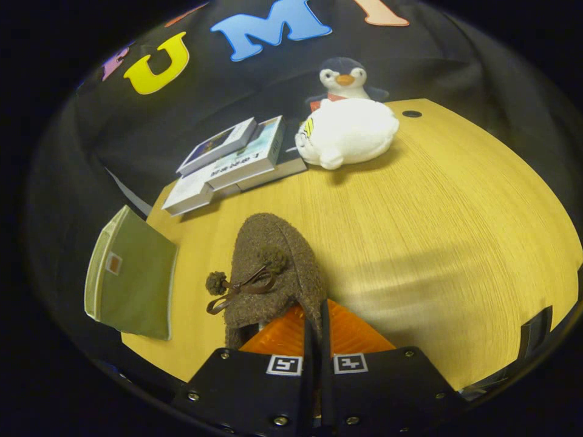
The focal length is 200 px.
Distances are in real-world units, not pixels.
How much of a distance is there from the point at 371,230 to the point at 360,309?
11.5 cm

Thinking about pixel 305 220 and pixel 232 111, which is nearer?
pixel 305 220

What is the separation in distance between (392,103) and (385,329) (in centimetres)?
67.0

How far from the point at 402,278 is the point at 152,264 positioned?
43.6cm

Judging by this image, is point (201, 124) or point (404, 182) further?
point (201, 124)

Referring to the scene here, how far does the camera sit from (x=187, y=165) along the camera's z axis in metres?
0.478

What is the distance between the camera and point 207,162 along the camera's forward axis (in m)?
0.469

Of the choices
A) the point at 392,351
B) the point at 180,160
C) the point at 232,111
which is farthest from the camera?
the point at 180,160

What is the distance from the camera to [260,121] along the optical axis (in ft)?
2.100

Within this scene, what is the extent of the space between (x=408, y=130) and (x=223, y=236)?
0.464 m

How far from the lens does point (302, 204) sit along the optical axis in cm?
32.9

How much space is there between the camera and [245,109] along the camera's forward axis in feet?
1.968

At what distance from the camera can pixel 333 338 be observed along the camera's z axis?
0.088 m

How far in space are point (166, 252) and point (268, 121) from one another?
1.540 feet

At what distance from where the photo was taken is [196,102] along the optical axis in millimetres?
553

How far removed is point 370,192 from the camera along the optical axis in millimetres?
285

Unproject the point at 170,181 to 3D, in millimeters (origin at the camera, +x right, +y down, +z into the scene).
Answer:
(-590, -209, 824)

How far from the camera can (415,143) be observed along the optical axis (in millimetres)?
311

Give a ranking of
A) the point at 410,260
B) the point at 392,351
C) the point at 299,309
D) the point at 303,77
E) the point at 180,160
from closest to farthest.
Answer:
the point at 392,351
the point at 299,309
the point at 410,260
the point at 303,77
the point at 180,160

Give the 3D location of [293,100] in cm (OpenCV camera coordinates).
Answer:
(-0.9, -46.8, 57.6)

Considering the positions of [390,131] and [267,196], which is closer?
[390,131]

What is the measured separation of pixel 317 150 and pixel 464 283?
0.309 m

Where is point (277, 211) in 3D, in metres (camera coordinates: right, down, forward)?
(-0.024, -0.014, 0.345)
